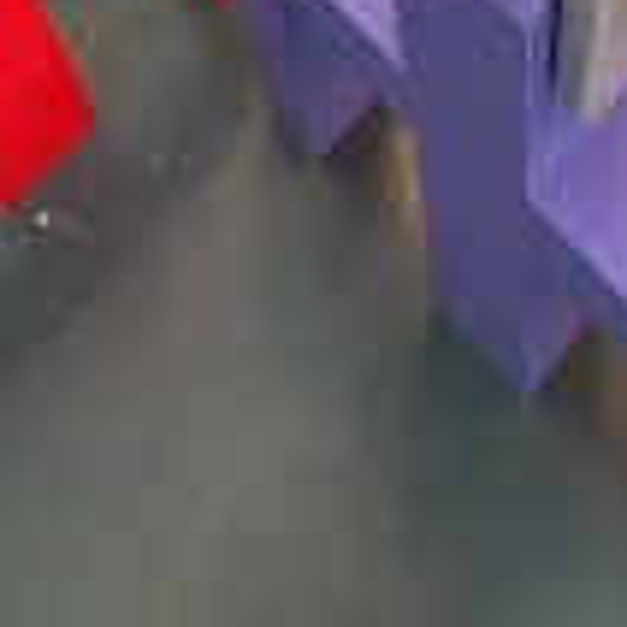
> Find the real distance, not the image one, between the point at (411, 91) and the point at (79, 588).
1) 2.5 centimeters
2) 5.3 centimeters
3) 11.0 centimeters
3)
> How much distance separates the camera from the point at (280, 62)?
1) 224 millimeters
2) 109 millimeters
1)
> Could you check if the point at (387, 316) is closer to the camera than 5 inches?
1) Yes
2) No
2)
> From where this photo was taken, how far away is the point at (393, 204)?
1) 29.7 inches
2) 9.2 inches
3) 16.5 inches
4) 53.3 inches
2)
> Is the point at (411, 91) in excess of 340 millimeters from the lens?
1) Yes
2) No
2)
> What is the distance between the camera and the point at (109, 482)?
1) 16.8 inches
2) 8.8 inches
2)
